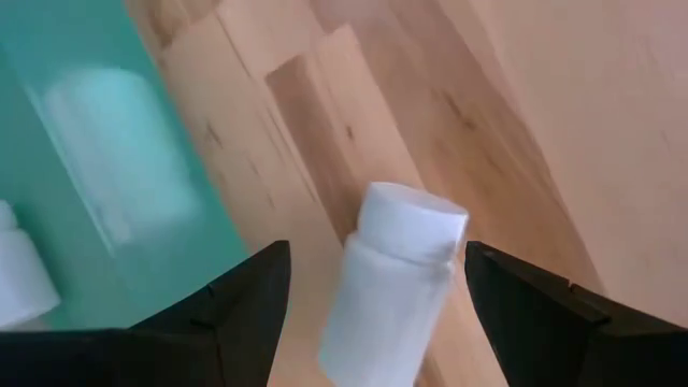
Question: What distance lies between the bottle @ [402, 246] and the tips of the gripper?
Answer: Measured from the fingertips, the bottle @ [402, 246] is 6 millimetres away.

